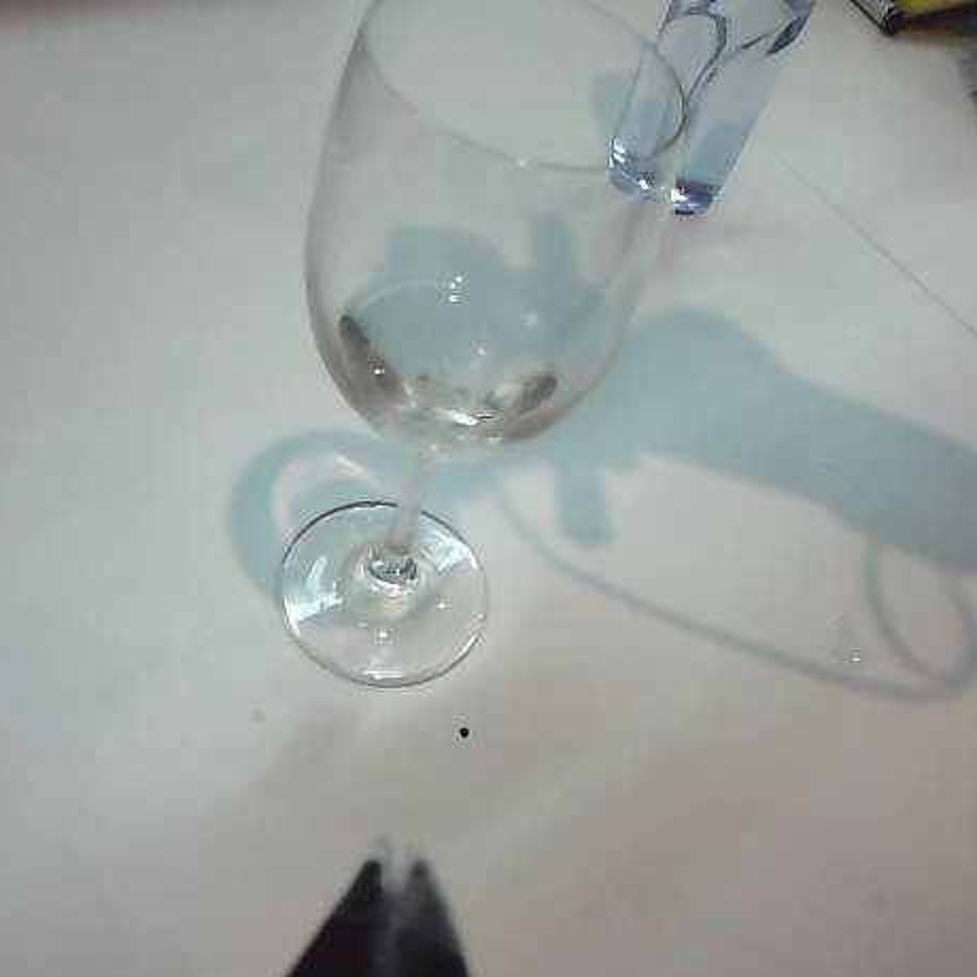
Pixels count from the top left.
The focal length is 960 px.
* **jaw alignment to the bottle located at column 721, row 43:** right by 11.1 centimeters, up by 5.2 centimeters
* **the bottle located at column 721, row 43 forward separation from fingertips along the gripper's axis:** 42.6 centimeters
